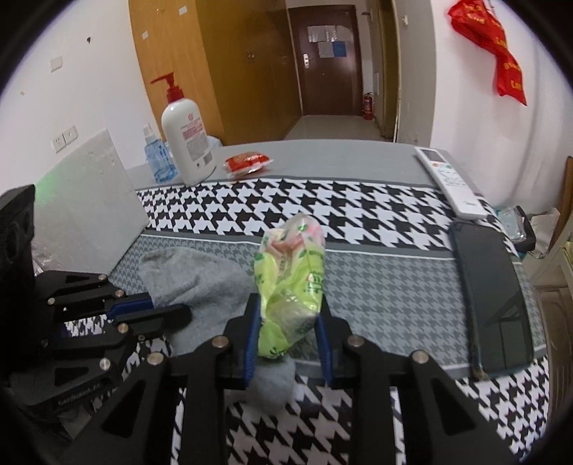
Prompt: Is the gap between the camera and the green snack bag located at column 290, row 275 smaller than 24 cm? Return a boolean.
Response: True

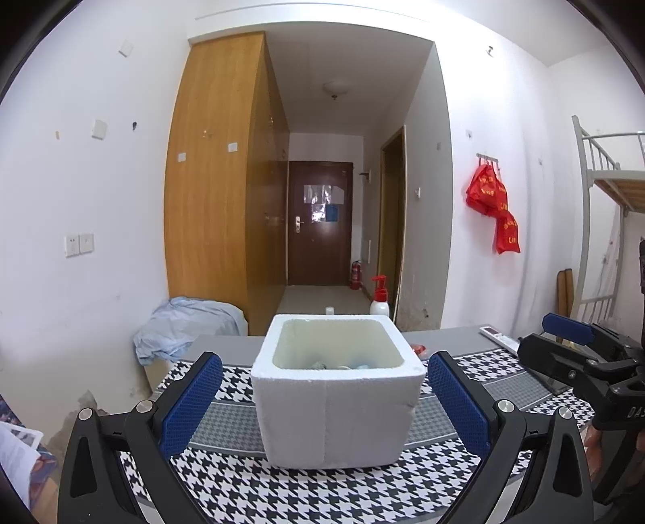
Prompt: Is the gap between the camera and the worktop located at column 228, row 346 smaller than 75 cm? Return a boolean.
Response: True

